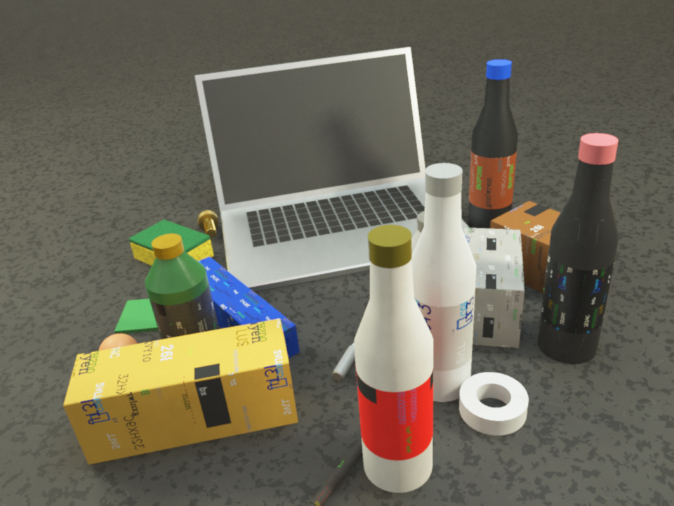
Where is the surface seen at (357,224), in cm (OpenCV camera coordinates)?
(2.9, -4.1, 87.9)

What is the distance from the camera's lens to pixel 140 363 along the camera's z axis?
0.553 metres

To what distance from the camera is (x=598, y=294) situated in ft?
1.881

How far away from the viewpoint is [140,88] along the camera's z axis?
166.8cm

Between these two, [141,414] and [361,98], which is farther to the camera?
[361,98]

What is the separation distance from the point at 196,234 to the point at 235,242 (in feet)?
0.184

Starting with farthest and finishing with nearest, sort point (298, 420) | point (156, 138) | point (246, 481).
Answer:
point (156, 138) > point (298, 420) > point (246, 481)

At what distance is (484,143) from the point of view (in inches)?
30.98

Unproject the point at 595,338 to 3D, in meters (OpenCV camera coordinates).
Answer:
(0.259, 0.086, 0.606)

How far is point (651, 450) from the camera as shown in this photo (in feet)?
1.706

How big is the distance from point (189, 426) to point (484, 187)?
494 millimetres

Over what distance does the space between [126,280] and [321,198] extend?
1.062 feet

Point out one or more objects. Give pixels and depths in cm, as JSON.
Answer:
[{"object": "bottle", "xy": [493, 150], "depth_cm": 78.7}]

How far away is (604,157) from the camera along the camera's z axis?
515 mm

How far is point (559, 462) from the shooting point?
0.517 meters

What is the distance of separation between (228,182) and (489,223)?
404mm

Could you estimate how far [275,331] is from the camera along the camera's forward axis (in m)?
0.578

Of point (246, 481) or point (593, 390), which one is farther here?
point (593, 390)
